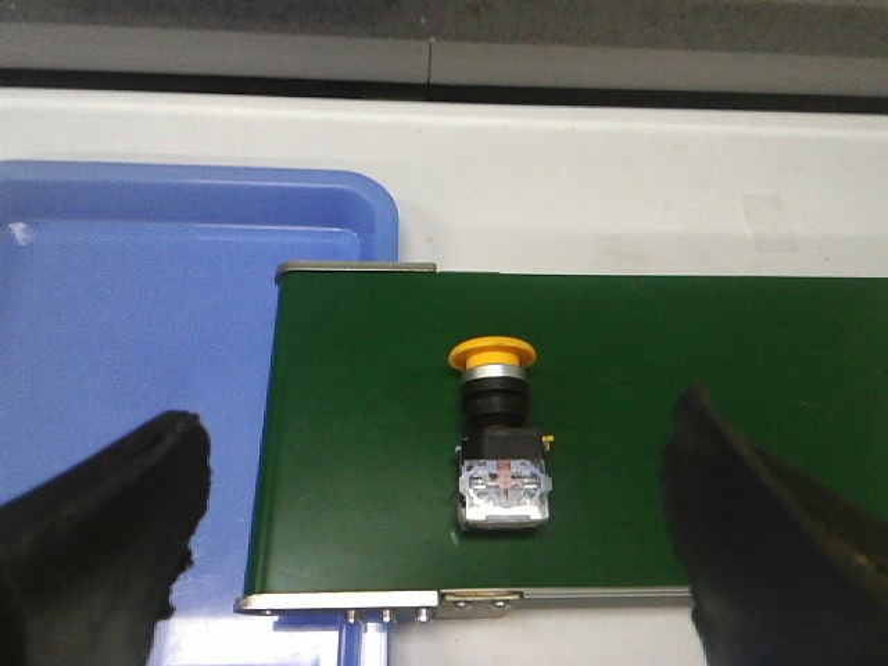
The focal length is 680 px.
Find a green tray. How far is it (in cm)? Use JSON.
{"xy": [355, 514], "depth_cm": 28.0}
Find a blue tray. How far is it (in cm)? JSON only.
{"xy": [136, 267], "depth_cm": 40.6}
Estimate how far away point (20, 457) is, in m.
0.349
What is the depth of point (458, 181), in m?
0.453
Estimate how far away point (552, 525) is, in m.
0.283
